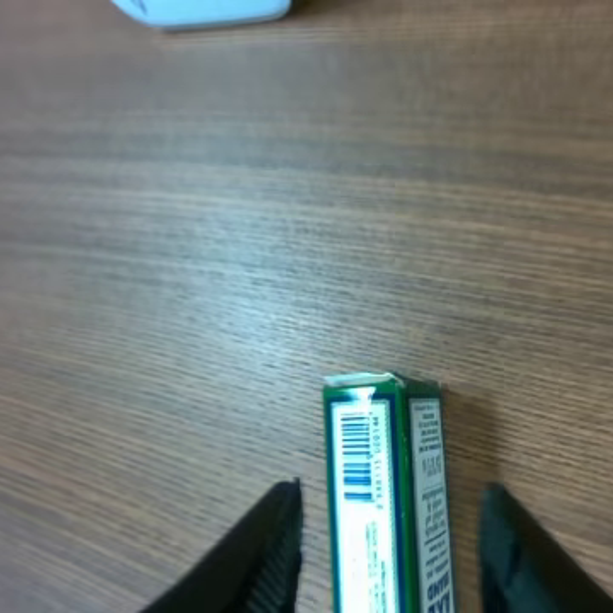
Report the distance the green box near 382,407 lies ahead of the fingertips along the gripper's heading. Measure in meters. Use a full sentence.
Counting only the direction the gripper points, the green box near 382,407 is ahead of the jaw tips by 0.050 m.
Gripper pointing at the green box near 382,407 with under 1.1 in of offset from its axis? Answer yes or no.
Yes.
